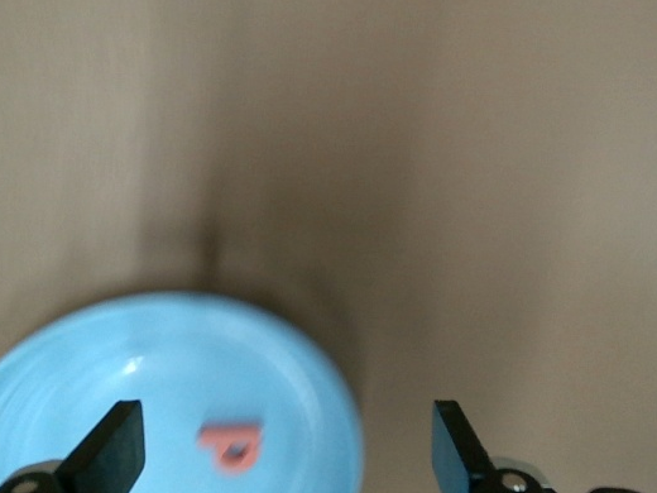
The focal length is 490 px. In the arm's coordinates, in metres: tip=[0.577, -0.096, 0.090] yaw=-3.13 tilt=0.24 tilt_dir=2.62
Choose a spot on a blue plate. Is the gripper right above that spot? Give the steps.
Blue plate: at (214, 365)
Going straight down, the gripper lands at: (267, 324)
Error right in the picture ≈ -0.026 m
Error up in the picture ≈ -0.027 m
Picture right, in the arm's axes = (cos(yaw), sin(yaw)) = (cos(-3.13), sin(-3.13)) = (-1.000, -0.012)
Picture up, in the arm's axes = (-sin(yaw), cos(yaw)) = (0.012, -1.000)
Move = error right × picture right + error up × picture up = -0.026 × (-1.000, -0.012) + (-0.027) × (0.012, -1.000) = (0.026, 0.027) m
Target = tip + move = (0.577, -0.096) + (0.026, 0.027) = (0.603, -0.069) m
Distance to move = √(0.026² + 0.027²) = 0.037 m
Lined up (within 0.02 m)? 0.037 ≥ 0.02, so no
